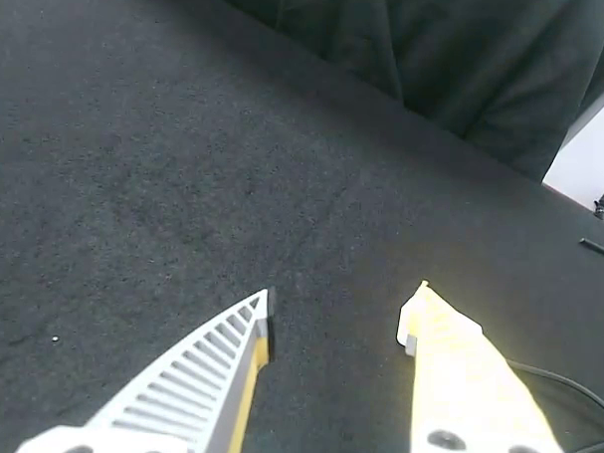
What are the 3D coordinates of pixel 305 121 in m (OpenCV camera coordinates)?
(0.003, -0.088, 0.379)

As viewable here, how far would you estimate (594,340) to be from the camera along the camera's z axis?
0.33m

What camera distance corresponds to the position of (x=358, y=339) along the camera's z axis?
27.0 centimetres

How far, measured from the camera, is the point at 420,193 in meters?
0.37

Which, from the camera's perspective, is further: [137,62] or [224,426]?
[137,62]

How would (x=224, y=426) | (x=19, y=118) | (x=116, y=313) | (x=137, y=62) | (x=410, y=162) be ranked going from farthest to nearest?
(x=410, y=162) > (x=137, y=62) > (x=19, y=118) > (x=116, y=313) > (x=224, y=426)

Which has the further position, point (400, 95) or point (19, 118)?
point (400, 95)

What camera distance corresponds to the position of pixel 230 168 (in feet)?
1.05

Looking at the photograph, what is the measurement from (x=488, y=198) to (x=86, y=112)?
1.069 ft

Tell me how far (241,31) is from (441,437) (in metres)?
0.43

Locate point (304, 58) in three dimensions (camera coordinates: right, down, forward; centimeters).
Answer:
(0.3, -16.4, 43.9)

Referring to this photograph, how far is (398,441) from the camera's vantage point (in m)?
0.24

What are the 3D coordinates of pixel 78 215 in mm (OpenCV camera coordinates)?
(-129, -6, 259)

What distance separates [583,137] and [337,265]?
1408 millimetres

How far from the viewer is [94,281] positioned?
0.24 metres

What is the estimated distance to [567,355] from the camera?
0.32 meters

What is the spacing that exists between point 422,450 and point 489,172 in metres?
0.39

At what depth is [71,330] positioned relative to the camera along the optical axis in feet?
0.72

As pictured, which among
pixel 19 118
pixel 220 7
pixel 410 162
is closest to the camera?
pixel 19 118

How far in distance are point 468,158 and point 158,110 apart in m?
0.28

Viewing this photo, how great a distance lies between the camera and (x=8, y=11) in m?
0.34

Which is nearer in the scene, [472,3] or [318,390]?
[318,390]

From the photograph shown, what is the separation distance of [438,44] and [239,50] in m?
0.18
